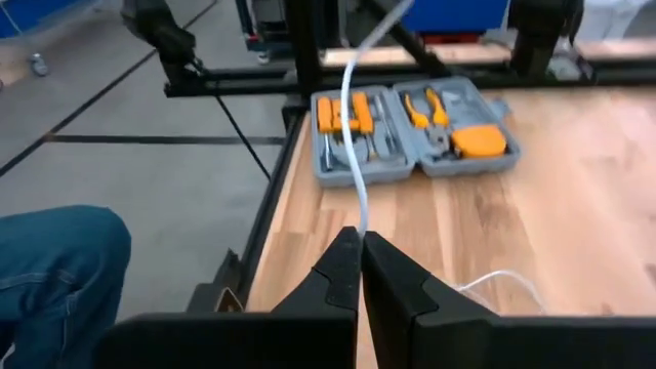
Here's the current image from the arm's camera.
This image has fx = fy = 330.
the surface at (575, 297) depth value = 28.4cm
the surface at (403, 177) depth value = 39.6cm
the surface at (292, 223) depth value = 37.3cm
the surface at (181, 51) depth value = 56.3cm
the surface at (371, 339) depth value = 27.5cm
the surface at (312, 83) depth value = 56.4cm
